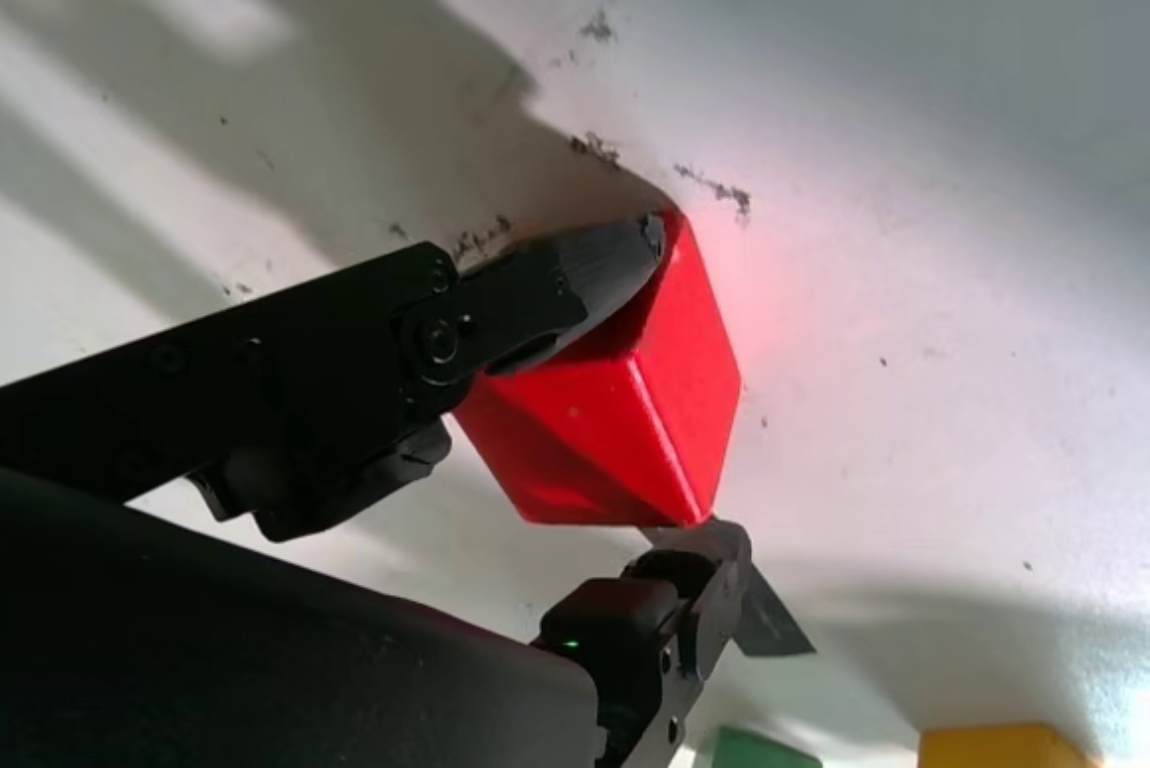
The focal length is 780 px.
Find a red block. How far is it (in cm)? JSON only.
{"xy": [609, 435], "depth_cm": 14.1}
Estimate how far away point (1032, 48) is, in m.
0.122
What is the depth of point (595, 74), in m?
0.146
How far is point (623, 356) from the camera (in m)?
0.130
